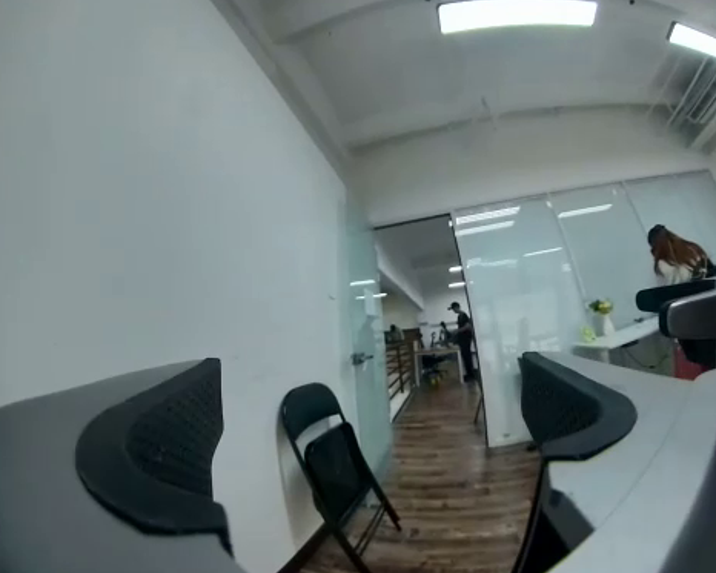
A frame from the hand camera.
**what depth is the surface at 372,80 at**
1799 mm

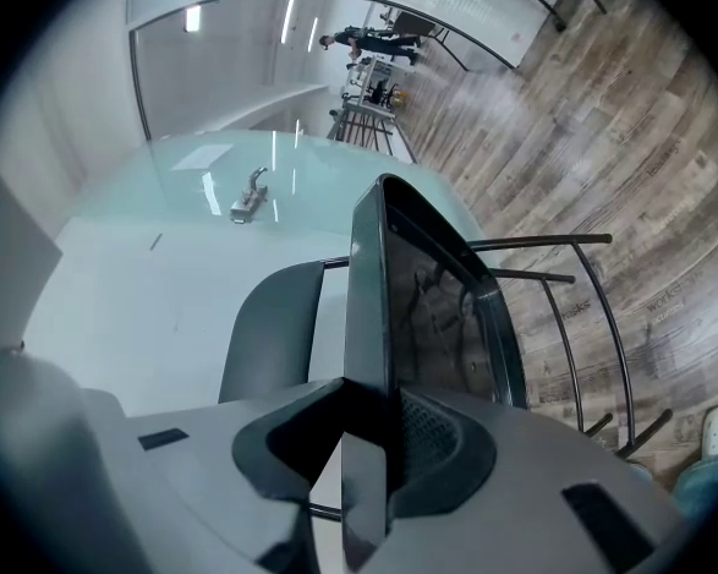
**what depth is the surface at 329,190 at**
771 mm

